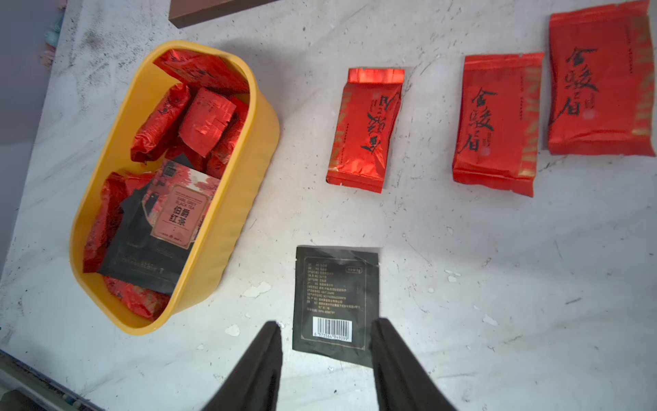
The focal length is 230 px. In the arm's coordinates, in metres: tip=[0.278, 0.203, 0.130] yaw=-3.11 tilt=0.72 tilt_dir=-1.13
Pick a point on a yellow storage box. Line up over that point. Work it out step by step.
Yellow storage box: at (231, 203)
Going straight down, the gripper lands at: (367, 287)
Error right in the image ≈ -0.112 m
Error up in the image ≈ 0.068 m
Image right, in the arm's axes = (cos(yaw), sin(yaw)) = (cos(-3.11), sin(-3.11)) = (-1.000, -0.032)
Image up, in the arm's axes = (-sin(yaw), cos(yaw)) = (0.032, -1.000)
Move = error right · image right + error up · image up = -0.112 · (-1.000, -0.032) + 0.068 · (0.032, -1.000) = (0.114, -0.064) m
Goal = tip + move = (0.278, 0.203) + (0.114, -0.064) = (0.392, 0.139) m
Length of the move = √(0.114² + (-0.064)²) = 0.131 m
Lined up already (within 0.02 m)? 0.131 ≥ 0.02, so no
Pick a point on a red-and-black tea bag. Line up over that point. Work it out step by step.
Red-and-black tea bag: at (498, 126)
Going straight down, the gripper lands at: (367, 287)
Error right in the image ≈ 0.105 m
Error up in the image ≈ 0.119 m
Image right, in the arm's axes = (cos(yaw), sin(yaw)) = (cos(-3.11), sin(-3.11)) = (-1.000, -0.032)
Image up, in the arm's axes = (-sin(yaw), cos(yaw)) = (0.032, -1.000)
Move = error right · image right + error up · image up = 0.105 · (-1.000, -0.032) + 0.119 · (0.032, -1.000) = (-0.101, -0.122) m
Goal = tip + move = (0.278, 0.203) + (-0.101, -0.122) = (0.177, 0.081) m
Length of the move = √((-0.101)² + (-0.122)²) = 0.158 m
Lined up already (within 0.02 m)? 0.158 ≥ 0.02, so no
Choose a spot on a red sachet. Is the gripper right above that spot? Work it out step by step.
Red sachet: at (370, 104)
Going straight down, the gripper lands at: (367, 287)
Error right in the image ≈ 0.010 m
Error up in the image ≈ 0.151 m
Image right, in the arm's axes = (cos(yaw), sin(yaw)) = (cos(-3.11), sin(-3.11)) = (-1.000, -0.032)
Image up, in the arm's axes = (-sin(yaw), cos(yaw)) = (0.032, -1.000)
Move = error right · image right + error up · image up = 0.010 · (-1.000, -0.032) + 0.151 · (0.032, -1.000) = (-0.005, -0.151) m
Goal = tip + move = (0.278, 0.203) + (-0.005, -0.151) = (0.273, 0.052) m
Length of the move = √((-0.005)² + (-0.151)²) = 0.151 m
Lined up (within 0.02 m)? 0.151 ≥ 0.02, so no
